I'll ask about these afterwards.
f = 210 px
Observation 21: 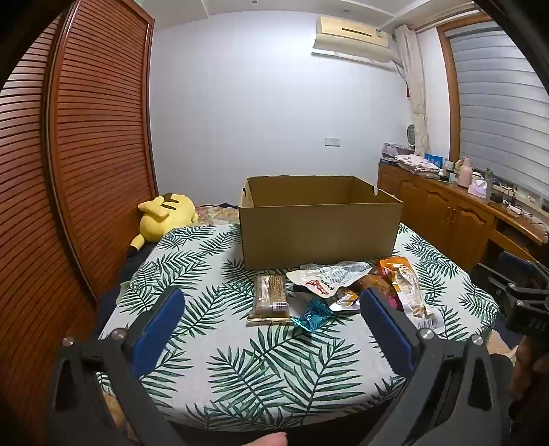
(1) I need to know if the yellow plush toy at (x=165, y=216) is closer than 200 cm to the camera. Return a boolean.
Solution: true
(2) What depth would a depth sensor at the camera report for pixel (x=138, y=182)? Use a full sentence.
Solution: The camera is separated from pixel (x=138, y=182) by 93 cm.
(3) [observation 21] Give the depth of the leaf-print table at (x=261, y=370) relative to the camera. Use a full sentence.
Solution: The range from the camera to the leaf-print table at (x=261, y=370) is 20 cm.
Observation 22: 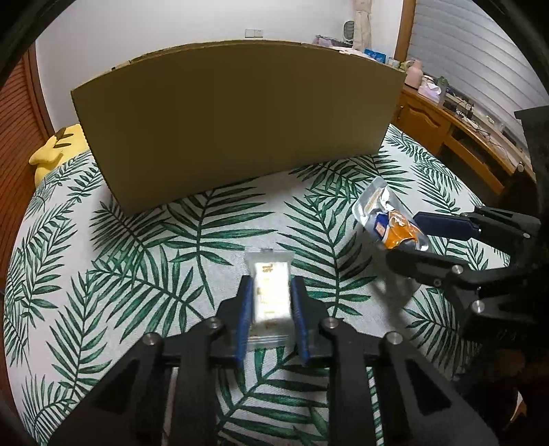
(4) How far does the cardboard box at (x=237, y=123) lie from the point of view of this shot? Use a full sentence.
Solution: The camera is separated from the cardboard box at (x=237, y=123) by 14 cm.
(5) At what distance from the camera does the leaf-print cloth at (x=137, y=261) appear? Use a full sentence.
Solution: The z-distance from the camera to the leaf-print cloth at (x=137, y=261) is 13 cm.
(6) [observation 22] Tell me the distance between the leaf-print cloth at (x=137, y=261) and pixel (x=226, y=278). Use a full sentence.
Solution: The Euclidean distance from the leaf-print cloth at (x=137, y=261) to pixel (x=226, y=278) measures 7 cm.
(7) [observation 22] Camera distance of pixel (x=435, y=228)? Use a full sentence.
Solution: The camera sees pixel (x=435, y=228) at a depth of 13 cm.
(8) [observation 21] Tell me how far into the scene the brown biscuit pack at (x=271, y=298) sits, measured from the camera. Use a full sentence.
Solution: The brown biscuit pack at (x=271, y=298) is at a depth of 28 cm.
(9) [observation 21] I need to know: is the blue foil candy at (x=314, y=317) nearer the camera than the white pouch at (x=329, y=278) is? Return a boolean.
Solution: true
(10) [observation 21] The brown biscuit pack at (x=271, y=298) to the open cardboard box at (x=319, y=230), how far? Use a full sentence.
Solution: Taking depth into account, the brown biscuit pack at (x=271, y=298) and the open cardboard box at (x=319, y=230) are 14 cm apart.
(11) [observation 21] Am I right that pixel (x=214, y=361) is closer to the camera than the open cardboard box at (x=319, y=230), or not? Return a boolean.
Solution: true
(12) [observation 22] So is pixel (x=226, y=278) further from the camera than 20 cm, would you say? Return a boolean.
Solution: false
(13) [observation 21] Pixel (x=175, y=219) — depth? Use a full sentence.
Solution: Along the camera's viewing axis, pixel (x=175, y=219) is 100 cm out.
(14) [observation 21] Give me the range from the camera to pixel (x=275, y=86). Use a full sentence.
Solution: Seen from the camera, pixel (x=275, y=86) lies at a depth of 175 cm.
